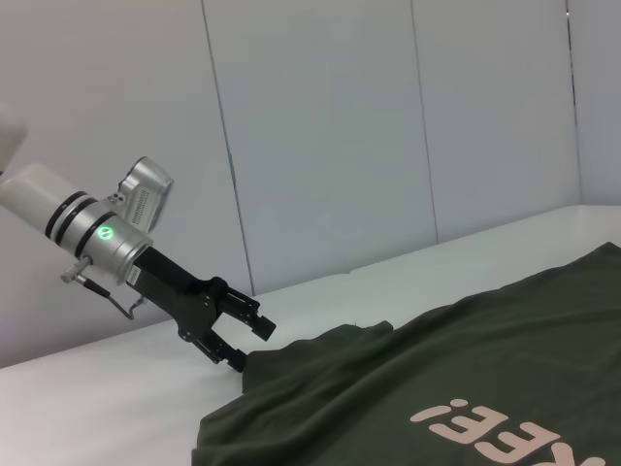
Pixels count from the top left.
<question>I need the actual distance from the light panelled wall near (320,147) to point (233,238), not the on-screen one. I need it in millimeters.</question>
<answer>approx. 214 millimeters</answer>
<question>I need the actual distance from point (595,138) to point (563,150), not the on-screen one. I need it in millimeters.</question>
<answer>approx. 65 millimeters</answer>
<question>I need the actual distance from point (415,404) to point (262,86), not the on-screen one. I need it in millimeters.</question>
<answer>approx. 604 millimeters</answer>
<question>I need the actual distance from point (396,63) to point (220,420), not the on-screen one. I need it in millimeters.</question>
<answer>approx. 743 millimeters</answer>
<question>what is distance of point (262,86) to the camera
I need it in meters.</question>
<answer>approx. 0.926 meters</answer>
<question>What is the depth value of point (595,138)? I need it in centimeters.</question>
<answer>approx. 122.3 centimeters</answer>
